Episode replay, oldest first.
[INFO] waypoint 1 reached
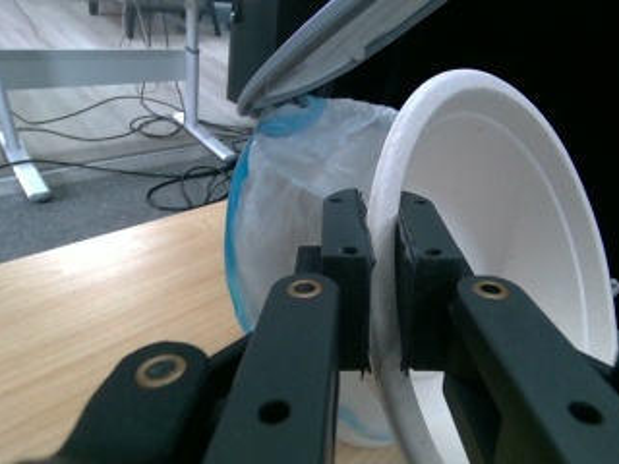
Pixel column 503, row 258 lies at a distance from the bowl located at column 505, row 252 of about 0.003 m.
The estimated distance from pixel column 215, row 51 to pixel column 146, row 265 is 3.262 m.
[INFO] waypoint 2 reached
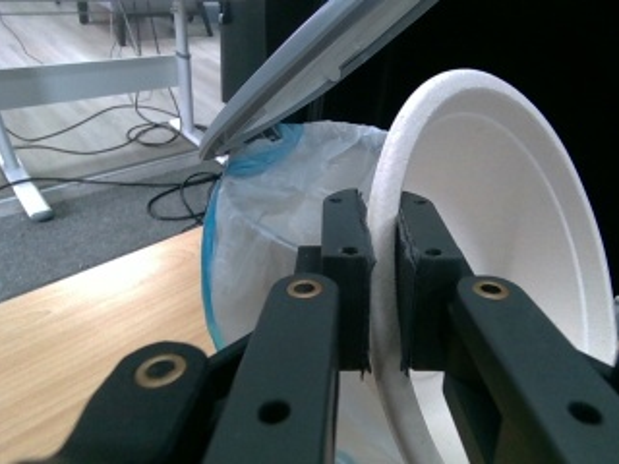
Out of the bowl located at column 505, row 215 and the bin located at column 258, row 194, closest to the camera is the bowl.
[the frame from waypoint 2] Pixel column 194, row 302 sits 0.505 m from the camera.
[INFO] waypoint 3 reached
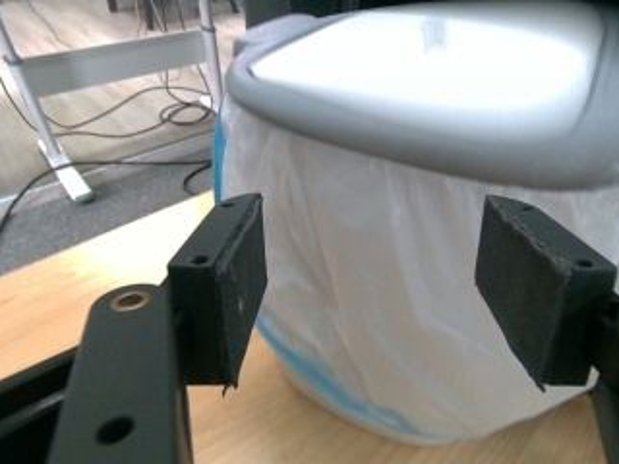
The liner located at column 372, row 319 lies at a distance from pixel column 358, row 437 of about 0.163 m.
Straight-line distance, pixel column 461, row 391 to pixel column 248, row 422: 0.185 m.
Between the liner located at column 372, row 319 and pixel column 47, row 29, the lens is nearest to the liner located at column 372, row 319.
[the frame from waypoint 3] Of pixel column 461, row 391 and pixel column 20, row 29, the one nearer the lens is pixel column 461, row 391.
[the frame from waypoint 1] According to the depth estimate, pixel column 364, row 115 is 0.374 m from the camera.
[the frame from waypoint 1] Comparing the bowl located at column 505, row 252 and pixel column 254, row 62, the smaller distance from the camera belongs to the bowl located at column 505, row 252.
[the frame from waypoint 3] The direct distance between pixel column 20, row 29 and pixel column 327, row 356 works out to 3.363 m.
